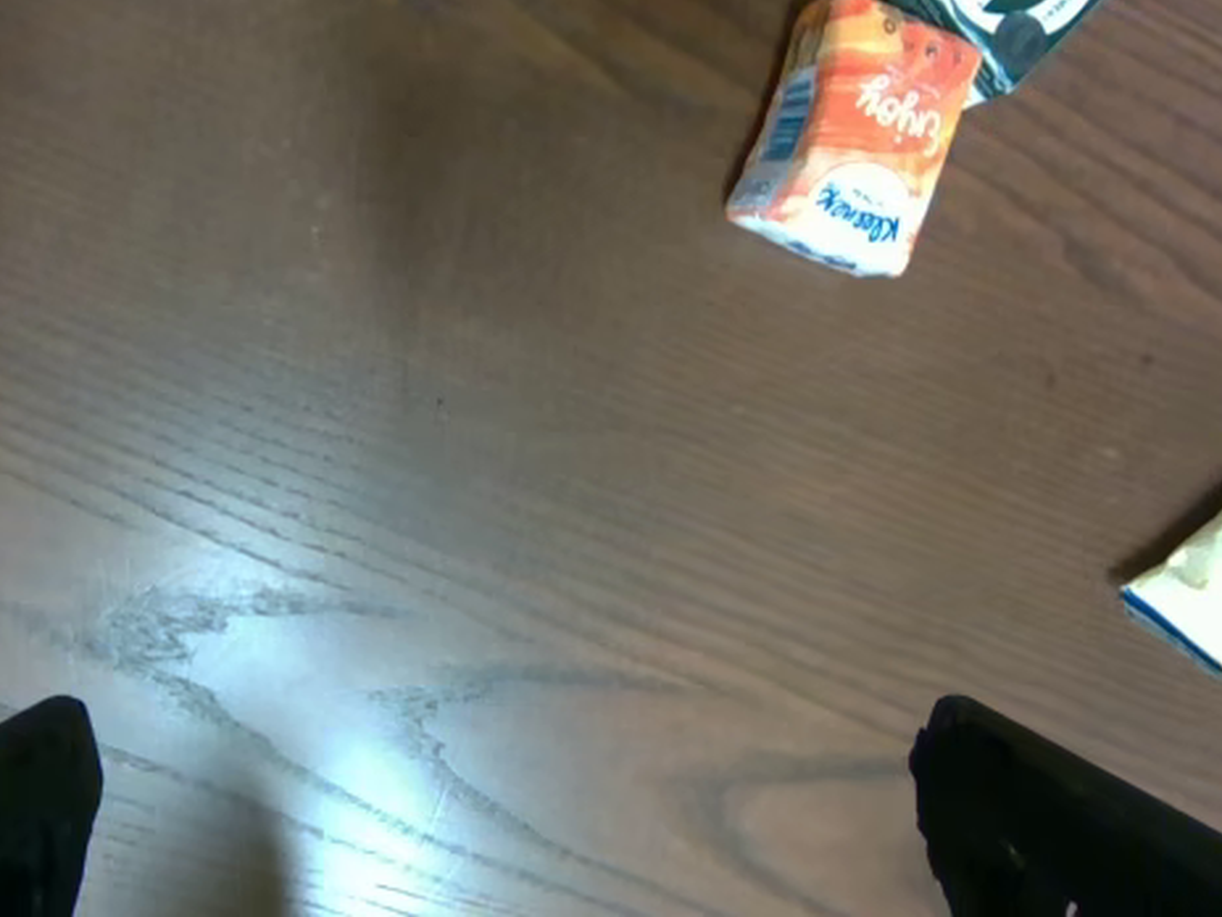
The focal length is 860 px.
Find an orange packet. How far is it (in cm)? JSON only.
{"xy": [836, 191], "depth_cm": 25.1}
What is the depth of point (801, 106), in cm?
25.4
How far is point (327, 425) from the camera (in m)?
0.271
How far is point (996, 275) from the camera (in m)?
0.299
